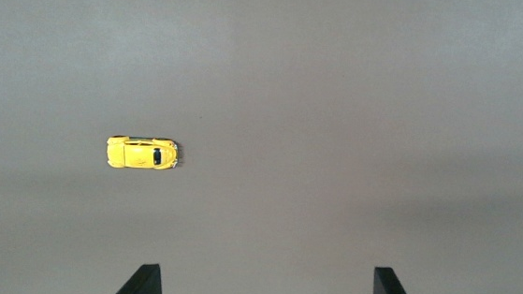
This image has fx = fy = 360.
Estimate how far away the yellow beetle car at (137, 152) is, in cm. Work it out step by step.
Actual size ≈ 10.7 cm
Opposite edges: (106, 151), (178, 154)
Apparent size = √((178 − 106)² + (154 − 151)²) = 72 px
Distance = focal length × actual size / apparent size = 360 × 10.7 / 72 = 53.5 cm
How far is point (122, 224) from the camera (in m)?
0.59
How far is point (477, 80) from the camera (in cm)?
53.0
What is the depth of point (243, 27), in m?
0.53
